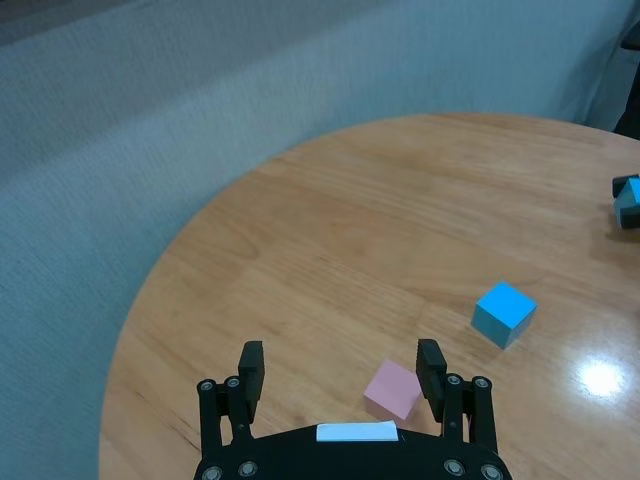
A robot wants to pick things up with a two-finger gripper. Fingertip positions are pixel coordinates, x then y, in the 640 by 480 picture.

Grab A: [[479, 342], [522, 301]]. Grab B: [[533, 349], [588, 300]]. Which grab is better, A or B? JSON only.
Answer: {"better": "A", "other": "slips"}

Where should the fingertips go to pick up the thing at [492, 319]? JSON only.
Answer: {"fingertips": [[480, 288], [538, 348]]}

